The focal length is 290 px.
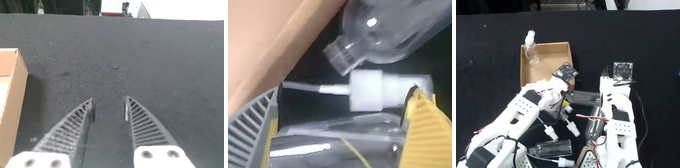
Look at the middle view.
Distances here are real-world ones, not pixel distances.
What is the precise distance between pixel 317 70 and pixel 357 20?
0.04m

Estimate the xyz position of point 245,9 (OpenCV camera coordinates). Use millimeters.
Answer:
(-62, -49, 182)

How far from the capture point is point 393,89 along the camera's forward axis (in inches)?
6.58

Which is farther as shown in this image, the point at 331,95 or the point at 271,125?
the point at 331,95

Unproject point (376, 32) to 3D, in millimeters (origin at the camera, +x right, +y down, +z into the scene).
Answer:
(21, -29, 162)

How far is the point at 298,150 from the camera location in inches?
6.94

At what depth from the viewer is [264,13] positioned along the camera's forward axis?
0.595 ft

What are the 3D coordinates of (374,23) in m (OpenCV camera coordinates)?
(0.019, -0.034, 0.161)

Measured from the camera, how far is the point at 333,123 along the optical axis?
177 millimetres

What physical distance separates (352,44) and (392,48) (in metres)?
0.02

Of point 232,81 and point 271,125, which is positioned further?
point 232,81

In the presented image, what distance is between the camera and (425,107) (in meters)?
0.12

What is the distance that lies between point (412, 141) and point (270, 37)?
0.12 meters

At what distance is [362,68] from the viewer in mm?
178

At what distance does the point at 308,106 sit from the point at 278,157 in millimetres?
35

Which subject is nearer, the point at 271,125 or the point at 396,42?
the point at 271,125

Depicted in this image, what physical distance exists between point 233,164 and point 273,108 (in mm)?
30

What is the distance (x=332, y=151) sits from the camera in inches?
6.89

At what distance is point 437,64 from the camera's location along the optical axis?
0.18m

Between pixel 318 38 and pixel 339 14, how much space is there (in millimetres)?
20

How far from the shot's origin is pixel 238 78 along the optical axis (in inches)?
7.18
